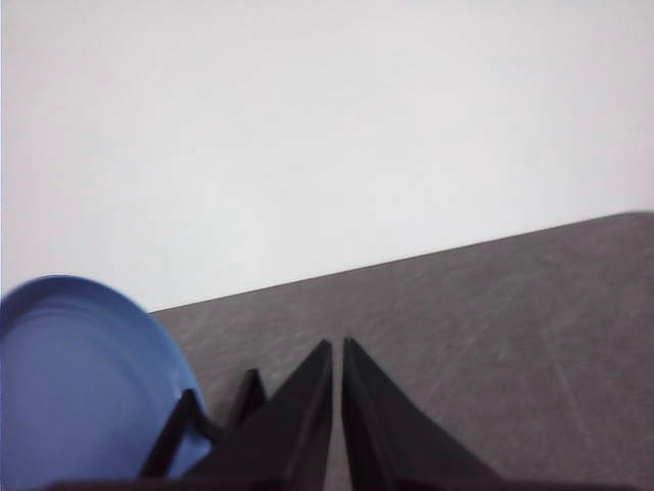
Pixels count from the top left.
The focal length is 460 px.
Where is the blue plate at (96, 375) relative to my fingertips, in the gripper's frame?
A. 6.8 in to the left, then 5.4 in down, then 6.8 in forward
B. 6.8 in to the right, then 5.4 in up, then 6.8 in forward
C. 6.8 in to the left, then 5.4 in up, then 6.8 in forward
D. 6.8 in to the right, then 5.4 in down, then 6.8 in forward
A

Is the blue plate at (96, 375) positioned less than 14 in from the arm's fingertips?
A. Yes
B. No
A

